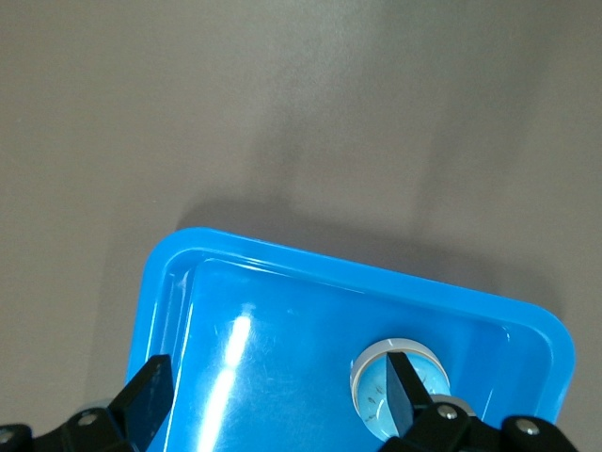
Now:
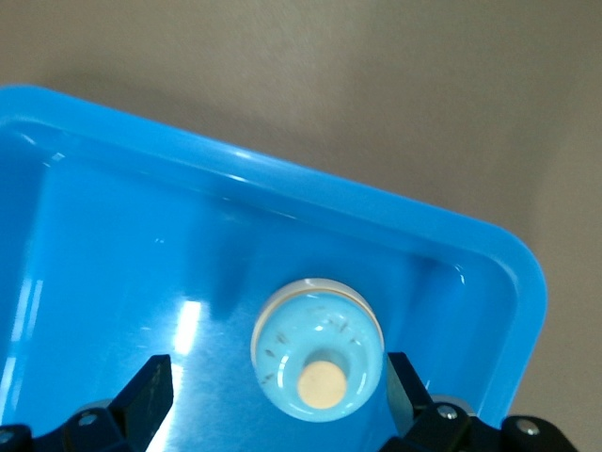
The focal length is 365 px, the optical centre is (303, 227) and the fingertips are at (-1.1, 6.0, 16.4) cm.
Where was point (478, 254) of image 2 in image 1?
[519, 325]
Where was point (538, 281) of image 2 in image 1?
[566, 341]
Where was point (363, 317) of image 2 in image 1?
[434, 368]
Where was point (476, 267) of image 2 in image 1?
[518, 331]
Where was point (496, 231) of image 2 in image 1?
[532, 308]
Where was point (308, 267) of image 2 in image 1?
[390, 330]
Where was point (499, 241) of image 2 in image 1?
[535, 315]
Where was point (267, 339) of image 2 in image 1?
[369, 389]
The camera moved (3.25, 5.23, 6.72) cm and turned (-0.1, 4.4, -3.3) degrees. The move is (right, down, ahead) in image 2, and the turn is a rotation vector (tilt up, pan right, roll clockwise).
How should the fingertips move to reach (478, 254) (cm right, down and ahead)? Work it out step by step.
Match in image 1: (519, 325)
Lens distortion: small
Without the rotation = (519, 325) rotated by (0.1, -4.4, 3.3) degrees = (477, 331)
Disparity in y = 331 - 254 = 77 px
Pixels from centre = 331 - 227 = 104 px
Depth = (focal length * move down - pixels from centre * move ahead) / disparity = (365 * 5.23 - 104 * 6.72) / 77 = (1908.95 - 698.88) / 77 = 1210.07 / 77 = 15.7 cm
Right of the camera = (x - centre x) * depth / focal length = (478 - 303) * 15.7 / 365 = 7.5 cm
Down from the camera = (y - centre y) * depth / focal length = (254 - 227) * 15.7 / 365 = 1.2 cm
Offset = (right, down, depth) - fingertips = (7.5, 1.2, 15.7) - (-1.1, 6.0, 16.4) = (8.6, -4.8, -0.7) cm
Between the fingers? no
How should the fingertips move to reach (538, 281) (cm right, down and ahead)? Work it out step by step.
Match in image 1: (566, 341)
Lens distortion: small
Without the rotation = (566, 341) rotated by (0.1, -4.4, 3.3) degrees = (519, 348)
Disparity in y = 348 - 281 = 67 px
Pixels from centre = 348 - 227 = 121 px
Depth = (focal length * move down - pixels from centre * move ahead) / disparity = (365 * 5.23 - 121 * 6.72) / 67 = (1908.95 - 813.12) / 67 = 1095.83 / 67 = 16.4 cm
Right of the camera = (x - centre x) * depth / focal length = (538 - 303) * 16.4 / 365 = 10.6 cm
Down from the camera = (y - centre y) * depth / focal length = (281 - 227) * 16.4 / 365 = 2.4 cm
Offset = (right, down, depth) - fingertips = (10.6, 2.4, 16.4) - (-1.1, 6.0, 16.4) = (11.7, -3.6, 0.0) cm
Between the fingers? no
